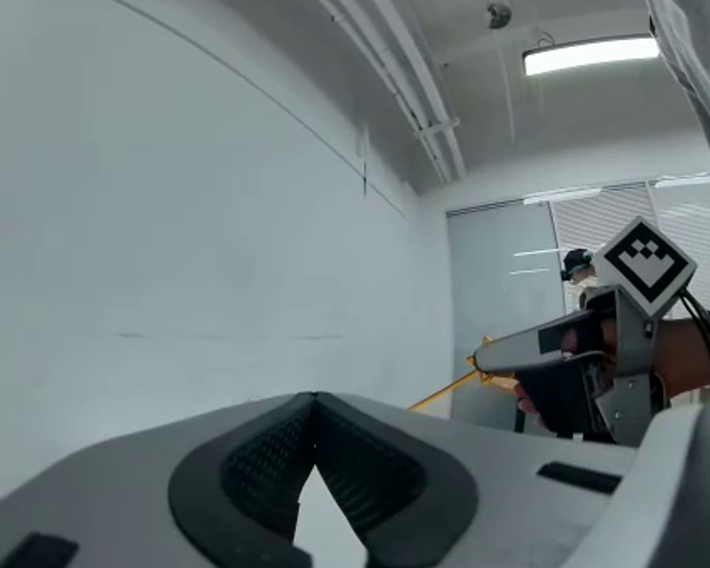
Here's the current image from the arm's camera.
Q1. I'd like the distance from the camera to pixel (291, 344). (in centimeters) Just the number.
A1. 96.4

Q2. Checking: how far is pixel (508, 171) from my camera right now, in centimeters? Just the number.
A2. 241.6

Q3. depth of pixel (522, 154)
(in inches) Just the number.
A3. 92.6

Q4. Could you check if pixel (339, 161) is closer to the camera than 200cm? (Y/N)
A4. Y.

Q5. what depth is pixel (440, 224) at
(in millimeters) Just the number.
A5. 2696

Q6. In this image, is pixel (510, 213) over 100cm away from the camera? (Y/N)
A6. Y.

